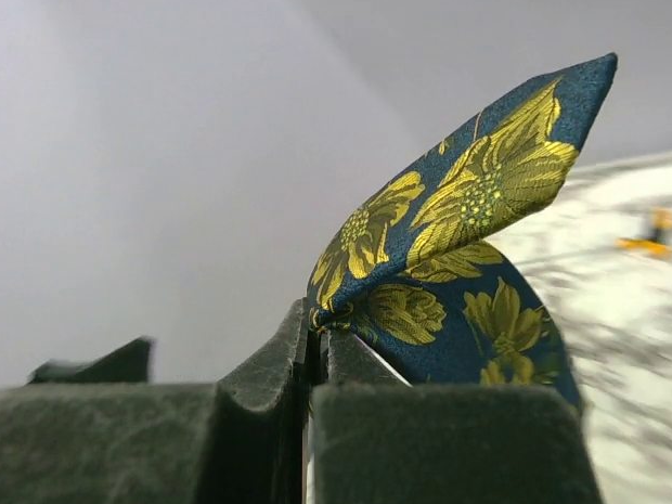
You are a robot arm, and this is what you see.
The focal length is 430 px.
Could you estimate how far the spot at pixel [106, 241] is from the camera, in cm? around 62.7 cm
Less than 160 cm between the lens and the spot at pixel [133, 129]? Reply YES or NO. YES
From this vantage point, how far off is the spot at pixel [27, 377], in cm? around 57.5 cm
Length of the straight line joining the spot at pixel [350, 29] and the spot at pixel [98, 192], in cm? around 51.1 cm
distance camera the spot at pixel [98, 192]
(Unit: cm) around 62.2 cm
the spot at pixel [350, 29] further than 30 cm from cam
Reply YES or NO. YES
